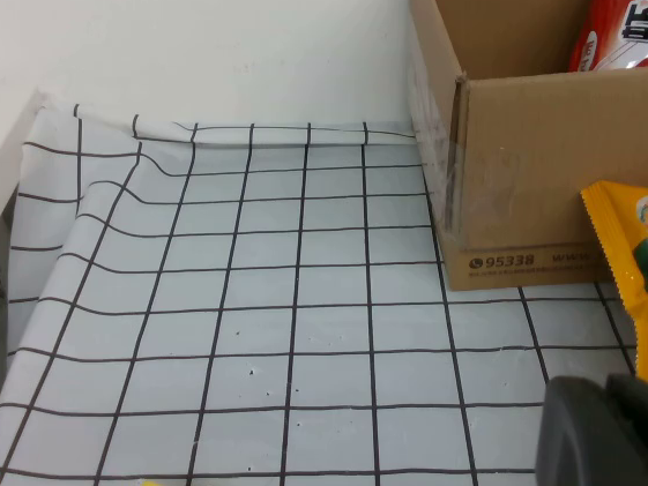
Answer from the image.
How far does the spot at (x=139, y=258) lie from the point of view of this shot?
50.4 cm
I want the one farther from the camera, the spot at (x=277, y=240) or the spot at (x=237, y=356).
The spot at (x=277, y=240)
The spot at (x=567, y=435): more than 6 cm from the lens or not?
Yes
